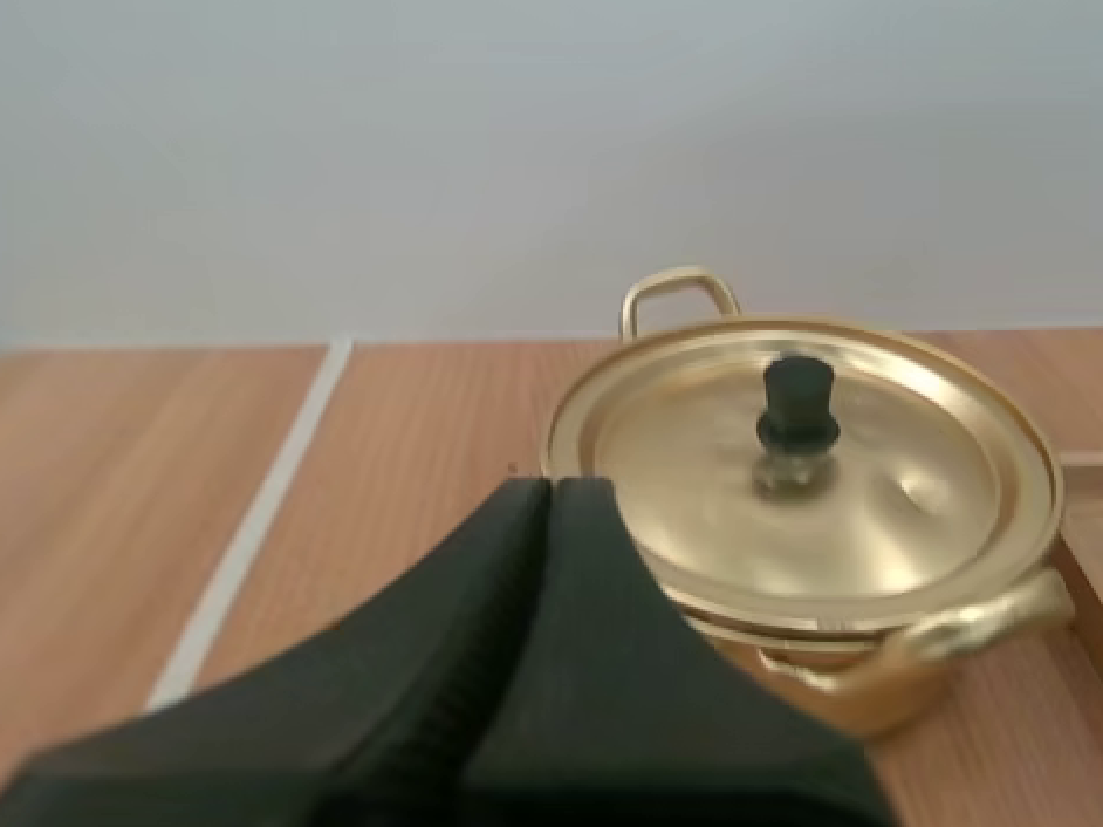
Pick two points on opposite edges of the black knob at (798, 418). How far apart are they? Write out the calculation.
Physical size ~ 3.1 cm
Edge pixels: (798, 357), (798, 453)
Apparent size = 453 - 357 = 96 px
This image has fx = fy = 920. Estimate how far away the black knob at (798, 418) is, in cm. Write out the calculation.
Depth = focal length * physical size / apparent size = 920 * 3.1 / 96 = 29.7 cm
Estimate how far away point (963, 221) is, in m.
0.497
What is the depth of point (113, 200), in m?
0.474
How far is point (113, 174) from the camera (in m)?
0.468
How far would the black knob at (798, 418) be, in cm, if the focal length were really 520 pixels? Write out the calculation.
Depth = focal length * physical size / apparent size = 520 * 3.1 / 96 = 16.8 cm
